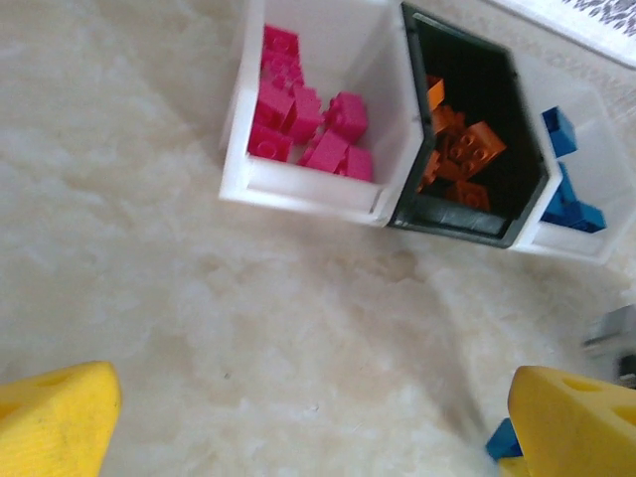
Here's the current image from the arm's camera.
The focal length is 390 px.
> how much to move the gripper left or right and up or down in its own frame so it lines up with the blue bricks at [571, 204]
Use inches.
It's 9.5 inches right and 2.2 inches down.
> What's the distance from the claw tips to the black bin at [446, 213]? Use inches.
About 9.2 inches straight-line.
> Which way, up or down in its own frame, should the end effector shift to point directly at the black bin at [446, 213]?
Go down.
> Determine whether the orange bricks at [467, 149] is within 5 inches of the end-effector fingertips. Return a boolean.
false
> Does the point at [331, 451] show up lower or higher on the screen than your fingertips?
In the photo, the point at [331, 451] appears lower than the fingertips.
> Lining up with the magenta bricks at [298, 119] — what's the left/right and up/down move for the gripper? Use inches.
Shift it 0.5 inches left and 1.1 inches up.
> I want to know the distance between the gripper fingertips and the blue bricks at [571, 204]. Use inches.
It measures 14.5 inches.
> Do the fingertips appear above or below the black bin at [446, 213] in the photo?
In the photo, the fingertips are below the black bin at [446, 213].
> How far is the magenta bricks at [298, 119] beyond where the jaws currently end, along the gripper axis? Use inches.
8.8 inches from the fingertips.
